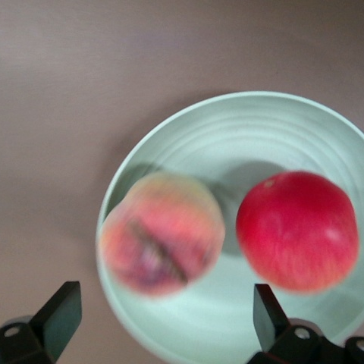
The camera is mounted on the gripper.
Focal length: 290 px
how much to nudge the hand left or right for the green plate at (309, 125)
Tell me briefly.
For the green plate at (309, 125): 0.10 metres to the right.

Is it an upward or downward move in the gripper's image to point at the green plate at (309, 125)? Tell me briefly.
Shift up.

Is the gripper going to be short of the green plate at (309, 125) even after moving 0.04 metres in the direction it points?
yes

